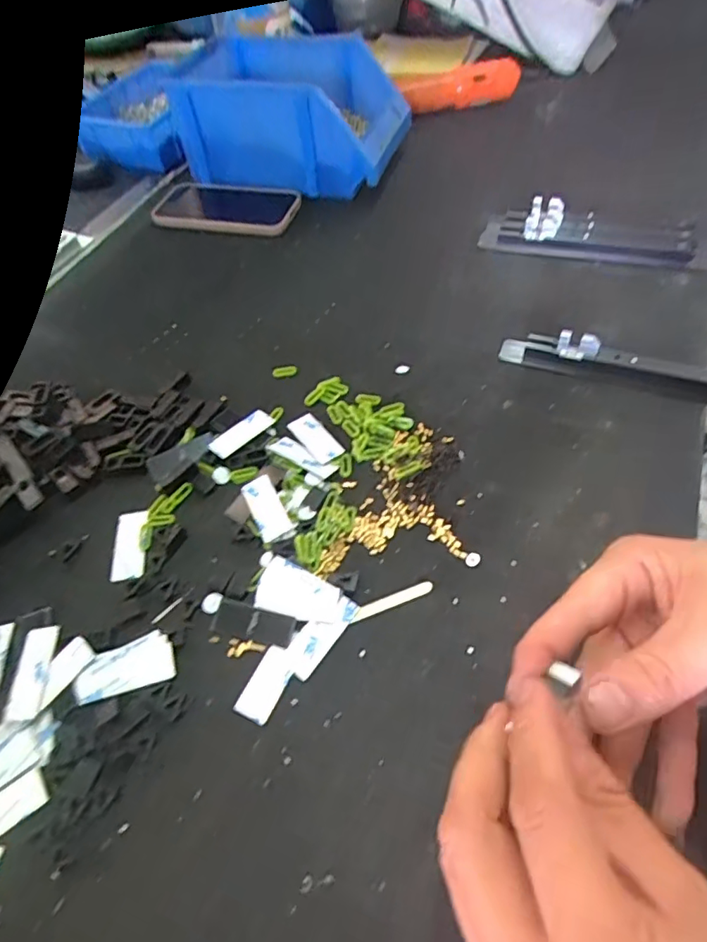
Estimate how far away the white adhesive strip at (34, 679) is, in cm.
30.3
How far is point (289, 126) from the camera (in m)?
0.553
